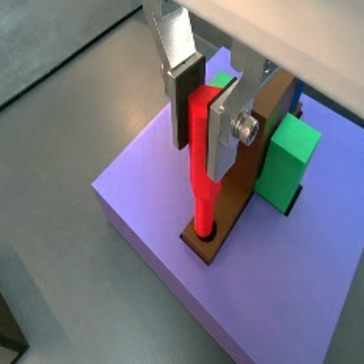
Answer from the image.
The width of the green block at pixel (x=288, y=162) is 0.031 m.
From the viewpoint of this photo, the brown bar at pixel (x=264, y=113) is 0.170 m away.
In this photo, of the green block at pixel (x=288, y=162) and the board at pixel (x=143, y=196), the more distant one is the board.
